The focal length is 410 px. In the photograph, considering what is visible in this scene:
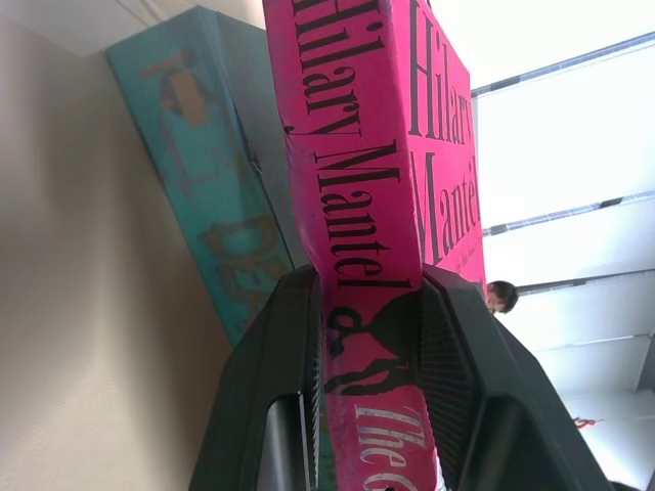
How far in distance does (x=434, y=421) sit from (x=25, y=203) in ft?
0.346

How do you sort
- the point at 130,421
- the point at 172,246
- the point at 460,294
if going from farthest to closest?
the point at 172,246, the point at 130,421, the point at 460,294

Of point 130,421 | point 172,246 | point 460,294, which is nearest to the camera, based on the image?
point 460,294

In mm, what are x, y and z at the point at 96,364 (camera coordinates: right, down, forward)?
(-62, 32, 107)

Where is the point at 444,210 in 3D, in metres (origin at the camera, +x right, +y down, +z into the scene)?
(0.039, -0.012, 0.136)

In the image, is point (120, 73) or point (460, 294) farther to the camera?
point (120, 73)

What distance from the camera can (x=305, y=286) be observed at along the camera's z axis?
85mm

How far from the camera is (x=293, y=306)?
3.04 inches

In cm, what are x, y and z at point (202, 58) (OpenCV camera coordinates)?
(-4.2, -6.3, 13.4)

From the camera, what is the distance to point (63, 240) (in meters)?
0.105

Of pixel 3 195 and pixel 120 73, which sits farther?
pixel 120 73

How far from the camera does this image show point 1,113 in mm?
96

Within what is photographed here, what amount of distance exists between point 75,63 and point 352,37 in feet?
0.308

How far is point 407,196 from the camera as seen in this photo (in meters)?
0.085

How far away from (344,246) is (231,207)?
0.071m

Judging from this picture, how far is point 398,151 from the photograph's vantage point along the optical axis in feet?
0.274

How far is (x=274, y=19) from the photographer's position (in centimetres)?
8.3

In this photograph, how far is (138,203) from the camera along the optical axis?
0.135 meters

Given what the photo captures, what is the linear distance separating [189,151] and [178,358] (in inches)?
2.86

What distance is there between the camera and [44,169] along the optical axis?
0.104m

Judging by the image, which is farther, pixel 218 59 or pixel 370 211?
pixel 218 59

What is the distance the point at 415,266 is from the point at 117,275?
0.288 feet
